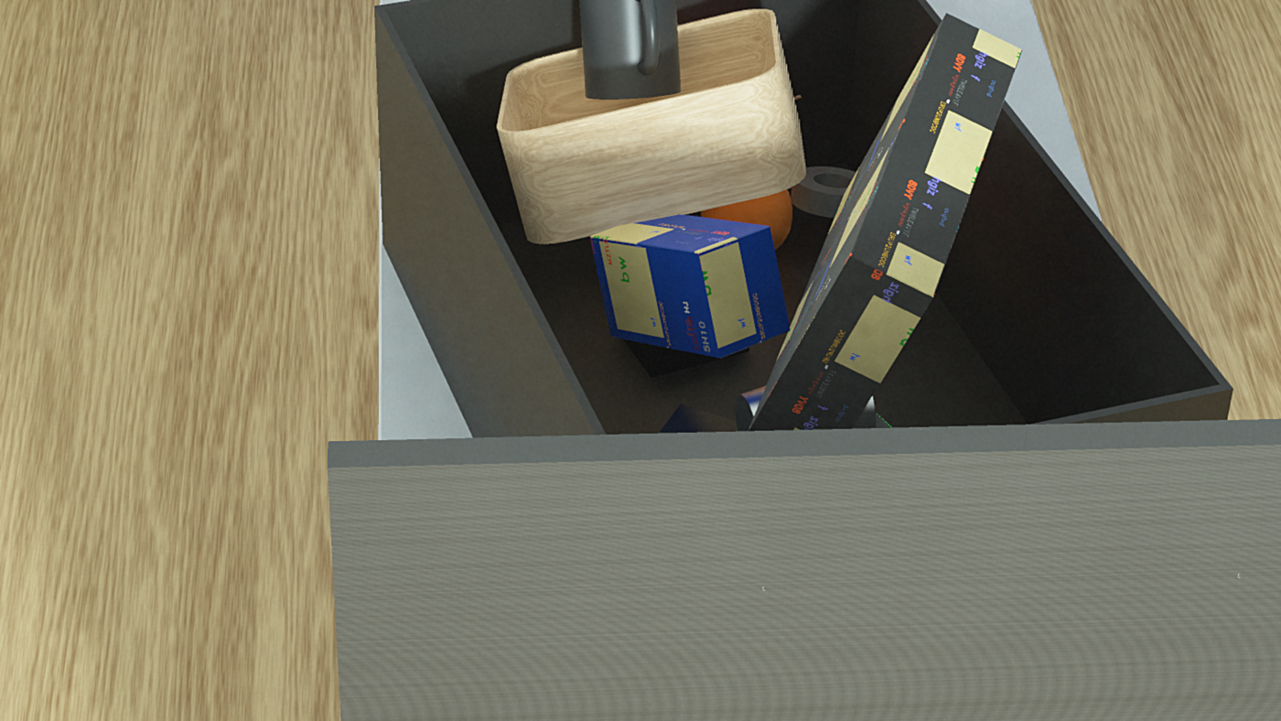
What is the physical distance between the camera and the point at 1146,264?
3.499 meters

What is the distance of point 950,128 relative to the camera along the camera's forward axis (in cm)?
192.7

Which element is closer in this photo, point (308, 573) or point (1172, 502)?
point (1172, 502)

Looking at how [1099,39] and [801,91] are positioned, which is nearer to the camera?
[801,91]

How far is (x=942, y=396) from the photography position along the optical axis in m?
2.198

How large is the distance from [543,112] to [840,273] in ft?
1.594

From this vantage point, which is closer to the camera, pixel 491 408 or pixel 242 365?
pixel 491 408

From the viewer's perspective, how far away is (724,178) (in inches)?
81.66

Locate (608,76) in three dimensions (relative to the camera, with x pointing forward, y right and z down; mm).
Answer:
(2182, -23, -210)

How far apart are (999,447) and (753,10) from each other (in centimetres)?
83.7

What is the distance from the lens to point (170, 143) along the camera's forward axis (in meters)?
3.646

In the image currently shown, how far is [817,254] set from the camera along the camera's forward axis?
7.658ft

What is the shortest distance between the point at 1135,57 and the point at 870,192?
6.699 ft

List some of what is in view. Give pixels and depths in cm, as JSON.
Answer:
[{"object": "box", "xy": [890, 234], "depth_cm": 184.4}]

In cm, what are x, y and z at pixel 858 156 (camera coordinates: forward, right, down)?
(240.5, 17.8, -16.7)

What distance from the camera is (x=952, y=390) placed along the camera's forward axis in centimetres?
220.4

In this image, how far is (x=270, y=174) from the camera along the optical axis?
11.808ft

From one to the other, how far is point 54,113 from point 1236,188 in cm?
147.2
